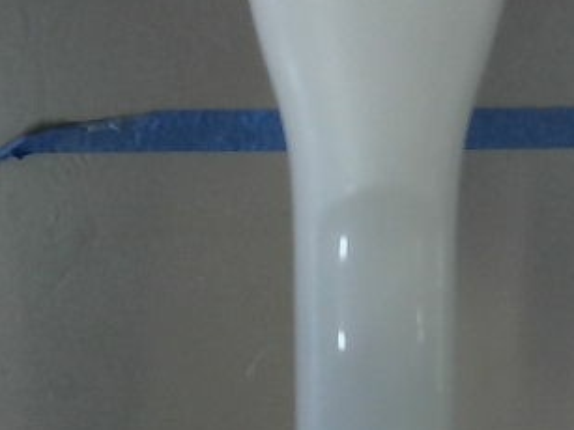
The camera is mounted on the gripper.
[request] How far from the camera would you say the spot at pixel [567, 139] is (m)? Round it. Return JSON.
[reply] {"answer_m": 0.20}
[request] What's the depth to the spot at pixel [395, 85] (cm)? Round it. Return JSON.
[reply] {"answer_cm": 13}
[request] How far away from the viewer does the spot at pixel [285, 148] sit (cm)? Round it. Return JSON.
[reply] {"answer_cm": 19}
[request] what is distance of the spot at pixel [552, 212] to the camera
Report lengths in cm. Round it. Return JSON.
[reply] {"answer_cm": 20}
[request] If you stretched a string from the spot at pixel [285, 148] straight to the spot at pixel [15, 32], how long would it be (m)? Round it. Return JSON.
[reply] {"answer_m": 0.06}
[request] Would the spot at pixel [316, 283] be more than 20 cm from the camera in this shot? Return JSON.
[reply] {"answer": false}
